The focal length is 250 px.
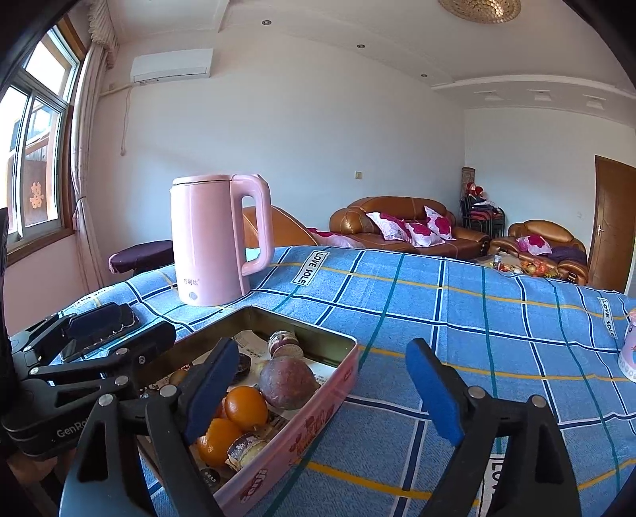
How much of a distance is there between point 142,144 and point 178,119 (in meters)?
0.40

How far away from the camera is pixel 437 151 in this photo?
10.597 feet

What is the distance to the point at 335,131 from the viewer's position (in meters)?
2.41

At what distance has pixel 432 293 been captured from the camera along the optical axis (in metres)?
0.36

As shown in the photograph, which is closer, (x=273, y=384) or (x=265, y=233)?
(x=273, y=384)

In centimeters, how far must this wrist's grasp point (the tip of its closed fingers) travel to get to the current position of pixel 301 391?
7.1

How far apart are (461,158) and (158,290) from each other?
4800mm

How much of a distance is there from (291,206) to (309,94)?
130.5 cm

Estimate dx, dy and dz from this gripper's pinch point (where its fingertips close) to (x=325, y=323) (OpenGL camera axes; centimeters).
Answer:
(0.5, -3.2, -20.1)

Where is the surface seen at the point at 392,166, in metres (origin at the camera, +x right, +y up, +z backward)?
(0.933, 1.412, -2.899)

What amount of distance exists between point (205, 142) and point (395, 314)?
89.63 inches

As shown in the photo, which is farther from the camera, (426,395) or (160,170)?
(160,170)

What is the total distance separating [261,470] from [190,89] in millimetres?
2624

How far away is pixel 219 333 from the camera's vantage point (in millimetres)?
257

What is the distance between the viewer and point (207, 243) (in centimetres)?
35.7

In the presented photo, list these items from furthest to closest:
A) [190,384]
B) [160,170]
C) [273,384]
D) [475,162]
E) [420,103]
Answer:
[475,162] > [420,103] > [160,170] > [273,384] > [190,384]

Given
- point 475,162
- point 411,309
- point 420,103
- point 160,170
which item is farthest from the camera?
point 475,162

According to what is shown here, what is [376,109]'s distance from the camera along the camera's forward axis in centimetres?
256.0

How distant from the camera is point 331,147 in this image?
2.45m

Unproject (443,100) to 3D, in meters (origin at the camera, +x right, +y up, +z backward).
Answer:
(2.112, 2.996, -3.031)

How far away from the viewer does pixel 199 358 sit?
0.769 ft

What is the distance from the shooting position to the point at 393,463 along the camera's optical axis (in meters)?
0.14

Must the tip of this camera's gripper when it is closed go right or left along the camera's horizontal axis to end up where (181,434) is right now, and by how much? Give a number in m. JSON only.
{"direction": "left", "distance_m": 0.044}

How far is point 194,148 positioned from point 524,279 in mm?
2408

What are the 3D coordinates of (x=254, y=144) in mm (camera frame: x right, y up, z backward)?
(-647, 1252, -2060)

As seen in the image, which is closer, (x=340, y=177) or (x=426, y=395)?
(x=426, y=395)

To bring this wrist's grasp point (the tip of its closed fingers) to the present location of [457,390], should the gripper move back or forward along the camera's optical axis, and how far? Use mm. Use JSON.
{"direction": "back", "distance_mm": 59}
